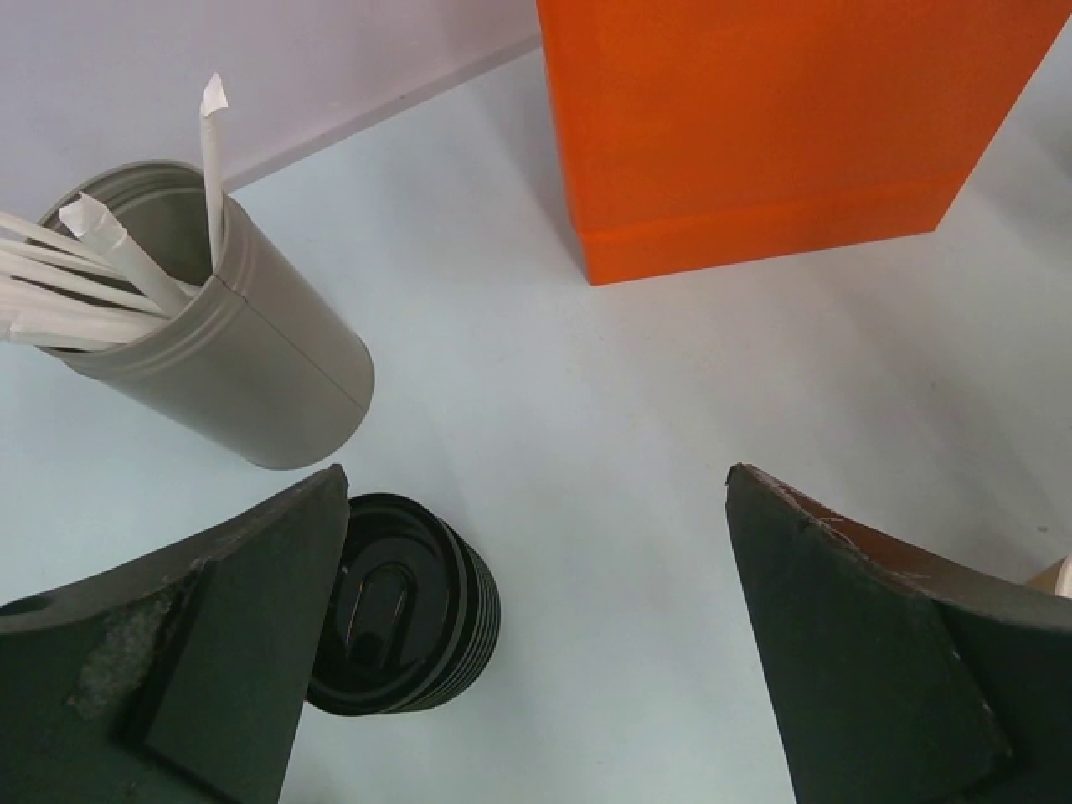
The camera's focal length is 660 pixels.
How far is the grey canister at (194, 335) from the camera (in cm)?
30.8
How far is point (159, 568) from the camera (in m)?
0.089
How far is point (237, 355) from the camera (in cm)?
29.7
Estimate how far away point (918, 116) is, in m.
0.301
